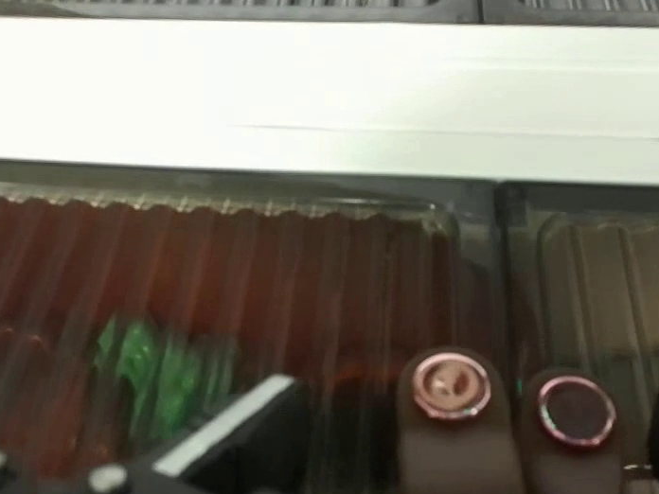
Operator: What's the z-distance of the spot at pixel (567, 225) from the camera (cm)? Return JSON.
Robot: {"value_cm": 18.3}
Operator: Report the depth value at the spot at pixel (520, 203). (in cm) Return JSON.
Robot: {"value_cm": 18.1}
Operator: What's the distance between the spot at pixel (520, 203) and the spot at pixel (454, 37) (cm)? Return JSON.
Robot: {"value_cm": 5.6}
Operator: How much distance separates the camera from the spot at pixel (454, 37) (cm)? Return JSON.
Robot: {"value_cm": 20.3}
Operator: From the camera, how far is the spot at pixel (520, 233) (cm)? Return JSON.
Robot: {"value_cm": 18.1}
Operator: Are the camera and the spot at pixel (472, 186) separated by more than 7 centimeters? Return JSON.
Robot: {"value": true}
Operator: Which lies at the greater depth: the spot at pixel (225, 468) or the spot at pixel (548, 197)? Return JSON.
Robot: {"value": "spot at pixel (548, 197)"}
